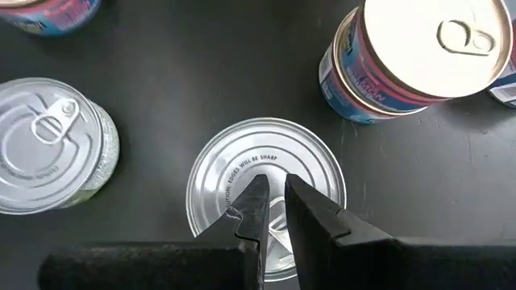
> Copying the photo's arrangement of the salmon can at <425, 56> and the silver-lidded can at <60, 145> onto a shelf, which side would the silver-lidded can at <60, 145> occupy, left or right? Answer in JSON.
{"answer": "left"}
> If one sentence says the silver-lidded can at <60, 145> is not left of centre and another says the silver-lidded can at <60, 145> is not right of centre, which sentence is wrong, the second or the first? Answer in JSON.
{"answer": "the first"}
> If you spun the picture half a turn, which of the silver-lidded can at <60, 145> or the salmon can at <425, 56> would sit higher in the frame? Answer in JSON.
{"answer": "the silver-lidded can"}
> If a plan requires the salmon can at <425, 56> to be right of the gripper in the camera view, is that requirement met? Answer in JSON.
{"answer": "yes"}
